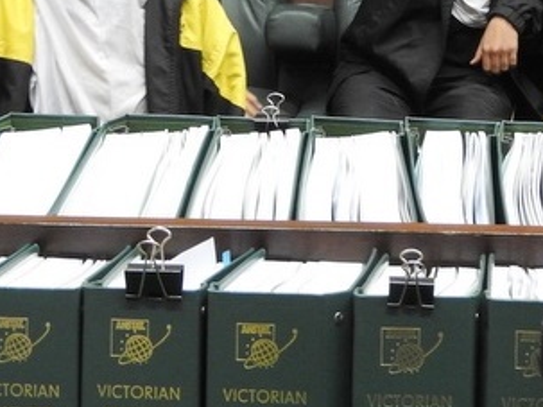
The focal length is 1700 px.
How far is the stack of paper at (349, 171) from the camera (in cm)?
136.7
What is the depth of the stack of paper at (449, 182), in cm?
139.1
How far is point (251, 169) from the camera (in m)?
1.377
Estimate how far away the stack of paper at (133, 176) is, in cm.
137.8
